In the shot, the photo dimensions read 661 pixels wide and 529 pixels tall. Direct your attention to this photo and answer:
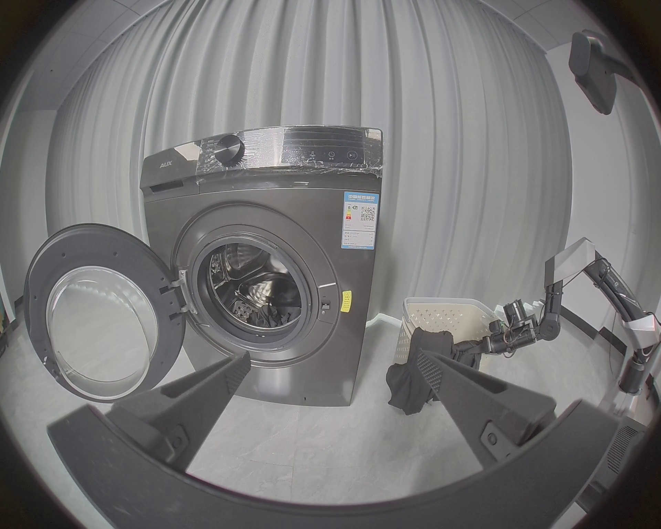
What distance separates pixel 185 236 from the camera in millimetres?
366

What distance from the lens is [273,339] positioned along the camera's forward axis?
0.48 meters

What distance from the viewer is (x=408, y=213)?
0.92m

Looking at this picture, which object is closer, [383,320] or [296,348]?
[296,348]

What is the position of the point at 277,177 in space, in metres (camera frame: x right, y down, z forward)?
(-0.100, -0.167, 0.317)

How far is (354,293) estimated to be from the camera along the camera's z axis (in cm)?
40.1

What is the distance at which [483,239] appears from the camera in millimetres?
952

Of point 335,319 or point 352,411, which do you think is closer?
point 335,319

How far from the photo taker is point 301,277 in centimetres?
39.5

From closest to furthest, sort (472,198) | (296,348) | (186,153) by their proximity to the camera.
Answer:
(186,153)
(296,348)
(472,198)

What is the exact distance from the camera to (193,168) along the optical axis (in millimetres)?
302

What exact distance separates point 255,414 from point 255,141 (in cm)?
84.6

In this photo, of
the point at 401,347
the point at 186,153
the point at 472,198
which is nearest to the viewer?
the point at 186,153

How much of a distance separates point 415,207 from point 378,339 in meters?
0.76

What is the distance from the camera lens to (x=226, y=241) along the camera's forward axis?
36.8 cm

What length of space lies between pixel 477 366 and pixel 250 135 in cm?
88.8

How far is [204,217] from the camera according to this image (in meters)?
0.35

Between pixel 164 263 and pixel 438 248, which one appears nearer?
pixel 164 263

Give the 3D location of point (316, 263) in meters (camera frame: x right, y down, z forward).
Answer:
(-0.029, 0.000, 0.387)

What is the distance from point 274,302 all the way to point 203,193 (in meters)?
0.55

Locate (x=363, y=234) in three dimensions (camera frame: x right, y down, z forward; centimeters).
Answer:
(6.8, -6.0, 35.7)

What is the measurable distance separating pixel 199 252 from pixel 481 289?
5.077 ft

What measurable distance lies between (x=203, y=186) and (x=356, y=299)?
427 mm
